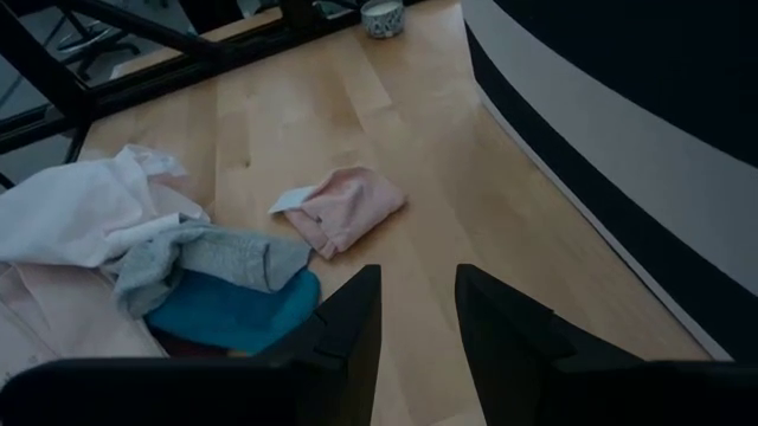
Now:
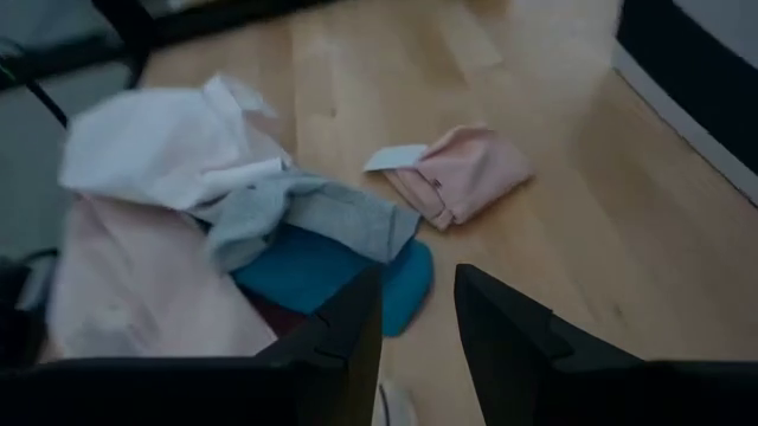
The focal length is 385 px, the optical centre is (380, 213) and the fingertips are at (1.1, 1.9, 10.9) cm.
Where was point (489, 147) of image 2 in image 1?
[364, 184]
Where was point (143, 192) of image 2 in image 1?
[57, 255]
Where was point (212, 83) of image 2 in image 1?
[121, 153]
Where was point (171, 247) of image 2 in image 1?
[87, 301]
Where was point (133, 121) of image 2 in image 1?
[45, 195]
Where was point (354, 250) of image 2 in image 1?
[238, 285]
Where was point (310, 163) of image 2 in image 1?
[224, 211]
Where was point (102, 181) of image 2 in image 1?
[19, 249]
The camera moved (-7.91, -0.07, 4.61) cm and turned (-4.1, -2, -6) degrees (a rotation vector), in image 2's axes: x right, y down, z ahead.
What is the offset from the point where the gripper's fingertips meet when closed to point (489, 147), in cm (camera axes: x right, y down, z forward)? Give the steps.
Same point in image 1: (364, 184)
Lens distortion: small
With the camera's turn undone = (364, 184) rotated by (4.1, 2, 6) degrees = (382, 155)
Disparity in x = 382 - 489 = -107 px
Pixels from centre = 382 - 380 = 2 px
Depth = (focal length * move right - pixels from centre * move ahead) / disparity = (385 * (-7.91) - 2 * 4.61) / (-107) = (-3045.35 - 9.22) / (-107) = -3054.57 / (-107) = 28.5 cm
Right of the camera = (x - centre x) * depth / focal length = (489 - 380) * 28.5 / 385 = 8.1 cm
Down from the camera = (y - centre y) * depth / focal length = (147 - 213) * 28.5 / 385 = -4.9 cm
From the fingertips = (right, down, depth) - fingertips = (8.1, -4.9, 28.5) - (1.1, 1.9, 10.9) = (7.0, -6.8, 17.6) cm
If I closed now, would that point be between the fingertips? no
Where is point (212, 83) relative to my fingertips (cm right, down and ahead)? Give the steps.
Same point in image 1: (121, 153)
Lens distortion: small
With the camera's turn undone = (121, 153) rotated by (4.1, 2, 6) degrees = (145, 100)
Disparity in x = 145 - 212 = -67 px
Pixels from centre = 145 - 380 = -235 px
Depth = (focal length * move right - pixels from centre * move ahead) / disparity = (385 * (-7.91) - (-235) * 4.61) / (-67) = (-3045.35 - (-1083.35)) / (-67) = -1962 / (-67) = 29.3 cm
Right of the camera ~ -13.0 cm
Down from the camera ~ -10.1 cm
From the fingertips = (right, down, depth) - fingertips = (-13.0, -10.1, 29.3) - (1.1, 1.9, 10.9) = (-14.1, -12.0, 18.4) cm
If I closed now, would that point be between the fingertips? no
